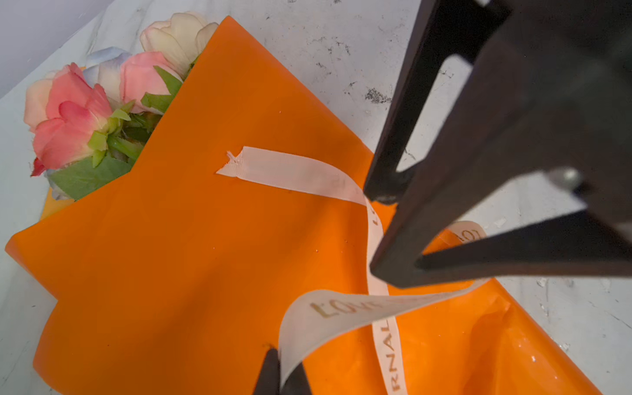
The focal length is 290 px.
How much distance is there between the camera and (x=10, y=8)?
30.5cm

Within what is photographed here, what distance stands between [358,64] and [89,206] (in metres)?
0.279

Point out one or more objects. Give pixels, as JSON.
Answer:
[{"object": "cream lettered ribbon", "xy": [326, 309]}]

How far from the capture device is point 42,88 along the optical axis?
7.61 inches

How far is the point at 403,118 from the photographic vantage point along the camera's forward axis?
11.6cm

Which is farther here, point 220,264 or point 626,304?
point 626,304

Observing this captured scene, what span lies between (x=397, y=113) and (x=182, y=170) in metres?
0.172

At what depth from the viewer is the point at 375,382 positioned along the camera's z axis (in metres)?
0.186

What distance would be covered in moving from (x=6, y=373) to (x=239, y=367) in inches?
8.11

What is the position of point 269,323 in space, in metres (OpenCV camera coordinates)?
(-0.032, 0.080, 0.196)

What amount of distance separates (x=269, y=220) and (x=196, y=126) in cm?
10.2

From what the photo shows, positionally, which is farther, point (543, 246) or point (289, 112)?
point (289, 112)

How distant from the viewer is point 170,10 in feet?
1.201

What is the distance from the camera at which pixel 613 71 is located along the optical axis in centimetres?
4.5

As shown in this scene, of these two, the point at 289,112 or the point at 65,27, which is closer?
the point at 289,112

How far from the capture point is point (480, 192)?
6.8 centimetres

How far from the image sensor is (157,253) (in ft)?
0.647

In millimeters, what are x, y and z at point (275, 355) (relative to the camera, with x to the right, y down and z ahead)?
(-13, 45, 89)
